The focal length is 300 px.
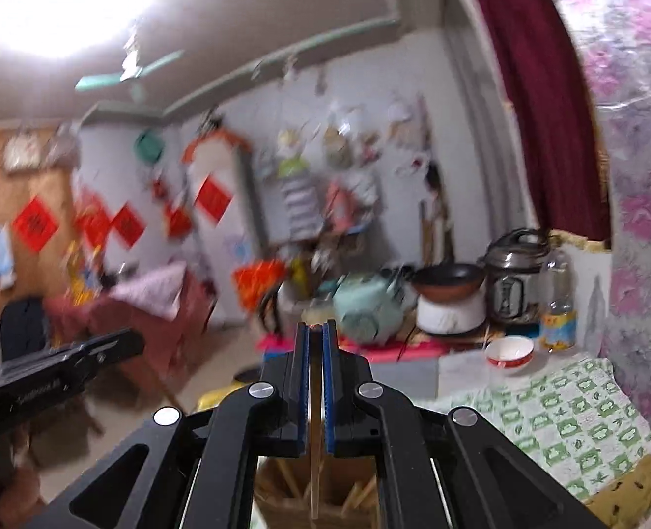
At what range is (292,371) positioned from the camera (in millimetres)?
93

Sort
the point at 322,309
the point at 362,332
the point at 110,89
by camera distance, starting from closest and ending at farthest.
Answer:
the point at 362,332, the point at 322,309, the point at 110,89

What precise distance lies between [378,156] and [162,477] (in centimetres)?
246.8

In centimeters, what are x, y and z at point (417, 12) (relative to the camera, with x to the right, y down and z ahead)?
(64.7, -171.2, 145.4)

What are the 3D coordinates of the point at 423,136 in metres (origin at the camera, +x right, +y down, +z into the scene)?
(0.769, -0.992, 2.123)

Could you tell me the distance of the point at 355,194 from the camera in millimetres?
2300

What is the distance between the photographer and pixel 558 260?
562 millimetres

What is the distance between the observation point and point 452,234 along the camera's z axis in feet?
6.945

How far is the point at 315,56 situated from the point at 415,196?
4.705ft

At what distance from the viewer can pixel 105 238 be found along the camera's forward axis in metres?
2.097

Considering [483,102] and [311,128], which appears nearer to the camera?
[483,102]

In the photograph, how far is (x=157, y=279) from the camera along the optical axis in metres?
1.659

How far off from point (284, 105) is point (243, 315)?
1962mm

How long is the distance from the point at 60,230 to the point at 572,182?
2.954m

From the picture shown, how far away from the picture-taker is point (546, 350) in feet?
1.898

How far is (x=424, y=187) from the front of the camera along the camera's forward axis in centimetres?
224.6

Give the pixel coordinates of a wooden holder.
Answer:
(316, 524)

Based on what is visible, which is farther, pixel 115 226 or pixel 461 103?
pixel 115 226
